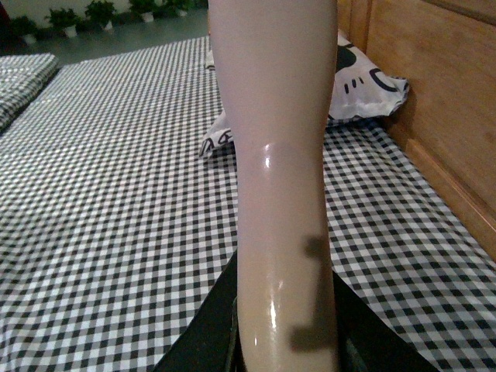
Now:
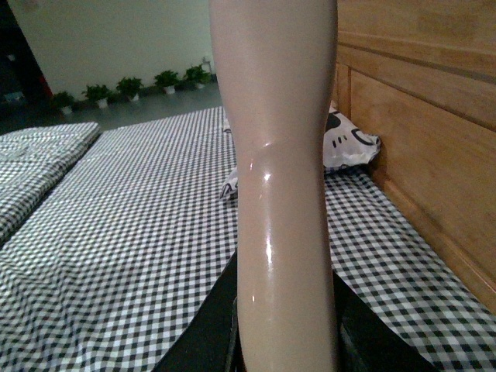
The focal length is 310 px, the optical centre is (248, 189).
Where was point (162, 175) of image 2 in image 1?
[130, 123]
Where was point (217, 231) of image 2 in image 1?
[195, 200]
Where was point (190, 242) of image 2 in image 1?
[161, 215]
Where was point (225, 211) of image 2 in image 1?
[205, 174]
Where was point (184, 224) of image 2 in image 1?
[154, 189]
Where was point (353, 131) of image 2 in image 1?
[372, 72]
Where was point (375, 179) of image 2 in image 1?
[394, 135]
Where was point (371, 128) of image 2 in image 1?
[395, 67]
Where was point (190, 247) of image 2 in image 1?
[161, 222]
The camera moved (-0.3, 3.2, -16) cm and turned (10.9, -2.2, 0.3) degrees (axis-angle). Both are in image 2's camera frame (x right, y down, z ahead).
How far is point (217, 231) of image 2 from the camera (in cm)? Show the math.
Same point in image 1: (195, 200)
Lens distortion: small
With the camera's turn undone = (195, 200) rotated by (-10.9, 2.2, -0.3) degrees = (206, 260)
Disparity in y = 260 − 231 = 29 px
Pixels from centre = 260 − 189 = 71 px
Depth = (focal length × move down − pixels from centre × move ahead) / disparity = (310 × 3.2 − 71 × (-16)) / 29 = (992 − (-1136)) / 29 = 2128 / 29 = 73.4 cm
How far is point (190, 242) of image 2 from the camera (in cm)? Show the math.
Same point in image 1: (161, 215)
Lens distortion: small
With the camera's turn undone = (161, 215) rotated by (-10.9, 2.2, -0.3) degrees = (171, 276)
Disparity in y = 276 − 242 = 34 px
Pixels from centre = 276 − 189 = 87 px
Depth = (focal length × move down − pixels from centre × move ahead) / disparity = (310 × 3.2 − 87 × (-16)) / 34 = (992 − (-1392)) / 34 = 2384 / 34 = 70.1 cm
